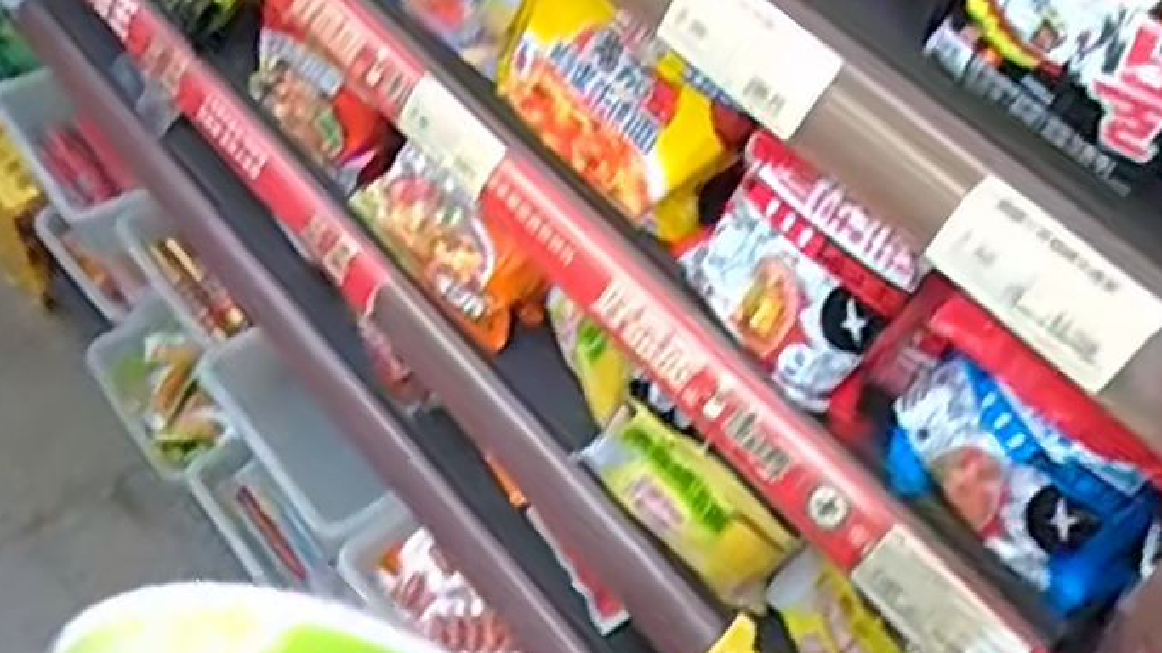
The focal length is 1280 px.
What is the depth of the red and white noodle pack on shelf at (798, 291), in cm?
59.0
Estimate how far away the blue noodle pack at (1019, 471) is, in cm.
56.4
